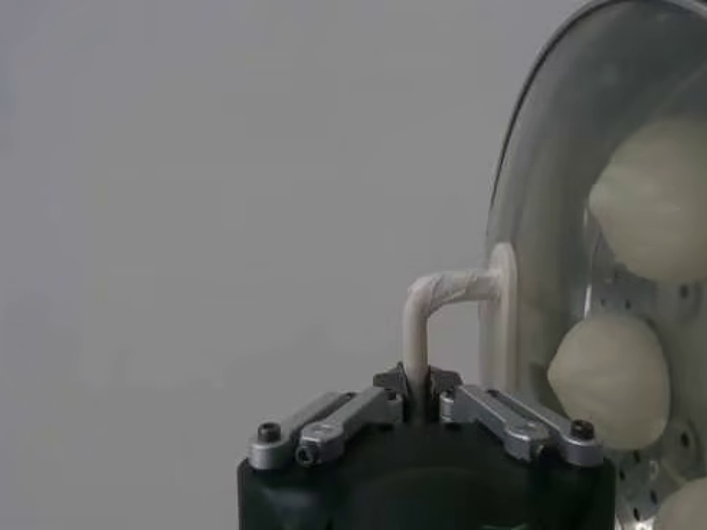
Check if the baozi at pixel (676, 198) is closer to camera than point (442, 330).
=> yes
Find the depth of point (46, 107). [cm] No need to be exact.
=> I'd say 51cm.
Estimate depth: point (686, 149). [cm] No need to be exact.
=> 19cm, roughly.
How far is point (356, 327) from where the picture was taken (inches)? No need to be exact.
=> It's about 20in away.
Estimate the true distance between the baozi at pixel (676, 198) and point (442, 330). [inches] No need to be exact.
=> Somewhere around 13in.
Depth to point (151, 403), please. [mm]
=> Maybe 513mm.
